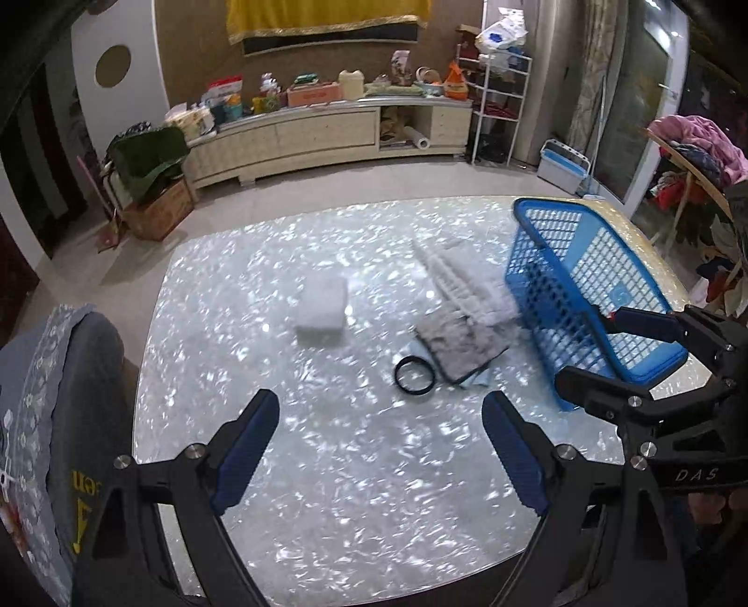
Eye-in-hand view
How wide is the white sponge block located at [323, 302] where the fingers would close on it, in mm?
61 mm
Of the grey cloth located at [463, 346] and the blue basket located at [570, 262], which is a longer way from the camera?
The blue basket
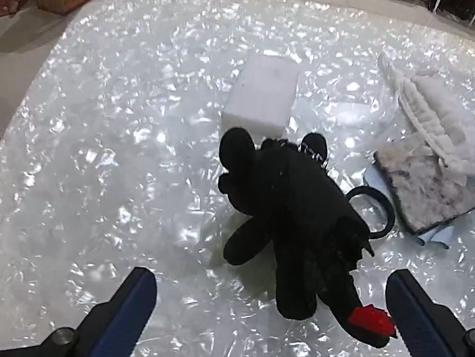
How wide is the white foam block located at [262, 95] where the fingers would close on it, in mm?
61 mm
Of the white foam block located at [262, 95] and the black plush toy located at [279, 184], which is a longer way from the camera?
The white foam block
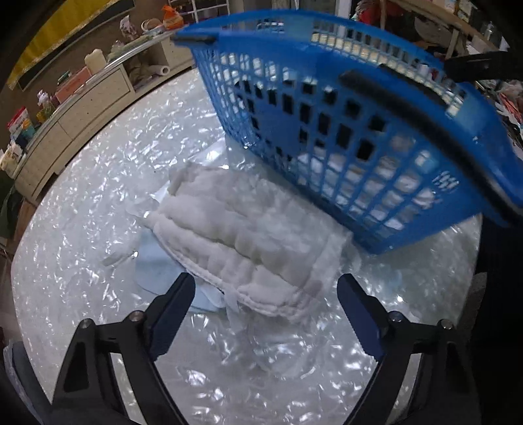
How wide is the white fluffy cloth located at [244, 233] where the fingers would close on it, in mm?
98 mm
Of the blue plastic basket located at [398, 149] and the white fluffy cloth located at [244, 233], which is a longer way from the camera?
The white fluffy cloth
